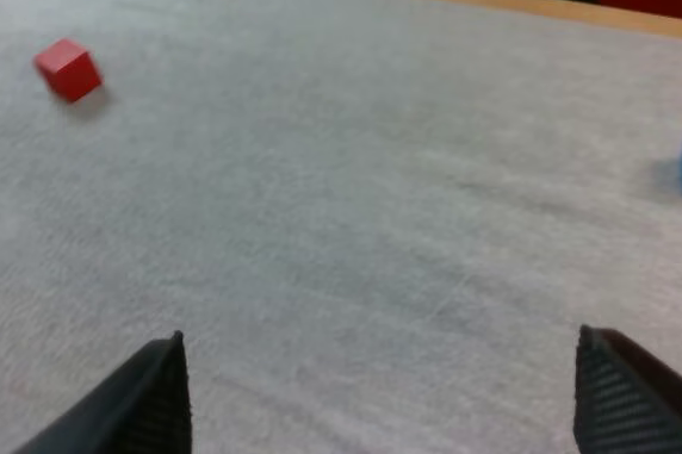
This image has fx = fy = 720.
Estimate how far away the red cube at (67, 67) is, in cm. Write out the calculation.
Real size: about 5.5 cm
Opposite edges: (52, 44), (85, 94)
Apparent size = sqrt((85 - 52)^2 + (94 - 44)^2) = 60 px
Distance from the camera = focal length * real size / apparent size = 720 * 5.5 / 60 = 66.0 cm
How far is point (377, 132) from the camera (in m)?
0.62
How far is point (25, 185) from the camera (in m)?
0.63
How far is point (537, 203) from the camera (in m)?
0.55
